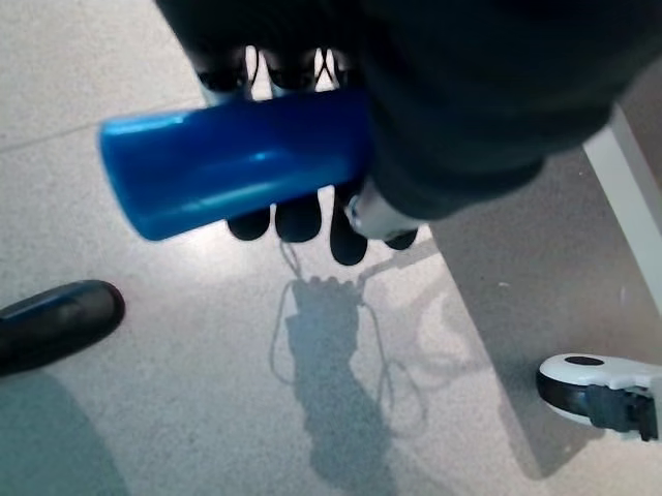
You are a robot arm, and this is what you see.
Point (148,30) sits 39.0 centimeters from the camera.
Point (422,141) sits 7.0 centimeters from the camera.
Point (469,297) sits 46.6 centimeters from the camera.
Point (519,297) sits 48.3 centimeters from the camera.
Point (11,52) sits 34.8 centimeters from the camera.
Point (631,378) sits 34.1 centimeters from the camera.
